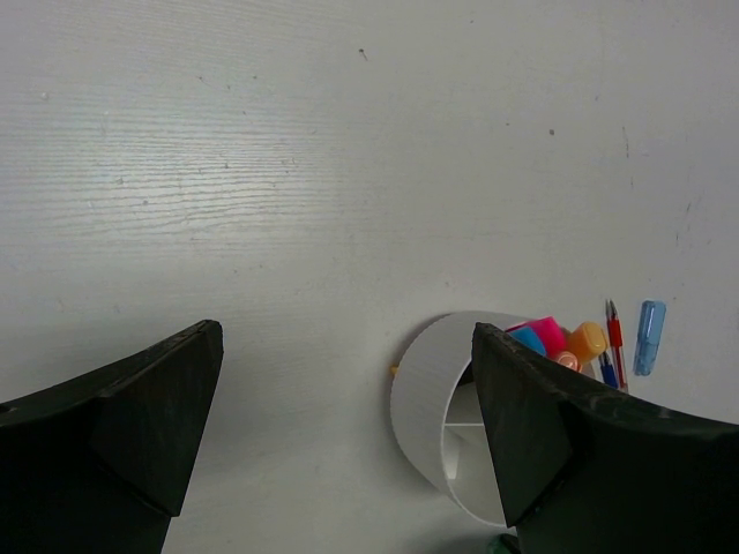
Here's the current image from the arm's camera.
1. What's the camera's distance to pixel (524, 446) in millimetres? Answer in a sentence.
In this image, the depth of pixel (524, 446) is roughly 101 mm.
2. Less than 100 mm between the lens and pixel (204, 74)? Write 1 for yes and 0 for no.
0
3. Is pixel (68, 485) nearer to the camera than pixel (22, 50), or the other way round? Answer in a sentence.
Between pixel (22, 50) and pixel (68, 485), the one closer to the camera is pixel (68, 485).
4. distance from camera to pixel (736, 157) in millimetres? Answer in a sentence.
The distance between the lens and pixel (736, 157) is 568 mm.
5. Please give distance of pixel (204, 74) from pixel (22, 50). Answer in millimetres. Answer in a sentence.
The distance separating pixel (204, 74) and pixel (22, 50) is roughly 102 mm.
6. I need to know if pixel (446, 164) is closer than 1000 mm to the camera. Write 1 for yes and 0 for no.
1
